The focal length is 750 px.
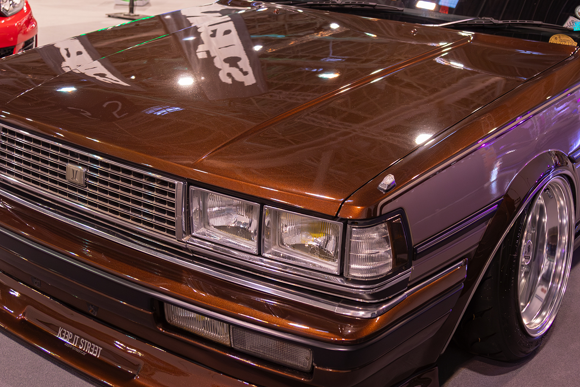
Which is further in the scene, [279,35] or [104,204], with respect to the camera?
[279,35]

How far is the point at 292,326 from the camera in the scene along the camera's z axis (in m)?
1.52

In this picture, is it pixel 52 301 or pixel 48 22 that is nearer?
pixel 52 301

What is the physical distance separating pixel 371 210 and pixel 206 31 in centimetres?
121

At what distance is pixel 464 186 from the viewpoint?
1706 millimetres

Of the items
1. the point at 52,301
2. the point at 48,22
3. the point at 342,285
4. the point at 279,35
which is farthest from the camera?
the point at 48,22

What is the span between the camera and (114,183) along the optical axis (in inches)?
68.5

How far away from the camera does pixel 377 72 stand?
6.82 ft

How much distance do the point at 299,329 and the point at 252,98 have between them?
0.64m

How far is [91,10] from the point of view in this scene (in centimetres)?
749

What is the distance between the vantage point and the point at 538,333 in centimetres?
225

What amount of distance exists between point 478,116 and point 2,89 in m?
1.26

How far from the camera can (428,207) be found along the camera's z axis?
1601 mm

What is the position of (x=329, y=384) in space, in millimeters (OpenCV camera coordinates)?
(82, 389, 1558)

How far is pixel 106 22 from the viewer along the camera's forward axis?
6.85 m

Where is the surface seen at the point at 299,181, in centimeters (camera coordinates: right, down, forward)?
(2, -3, 153)

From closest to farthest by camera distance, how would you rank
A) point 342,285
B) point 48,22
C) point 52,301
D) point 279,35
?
point 342,285
point 52,301
point 279,35
point 48,22

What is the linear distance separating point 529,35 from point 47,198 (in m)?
1.55

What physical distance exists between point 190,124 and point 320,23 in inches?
38.7

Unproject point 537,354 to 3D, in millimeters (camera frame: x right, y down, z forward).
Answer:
(757, 490, 2304)

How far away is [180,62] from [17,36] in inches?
102

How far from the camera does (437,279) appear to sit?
5.53ft

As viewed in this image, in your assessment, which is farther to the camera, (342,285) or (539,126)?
(539,126)
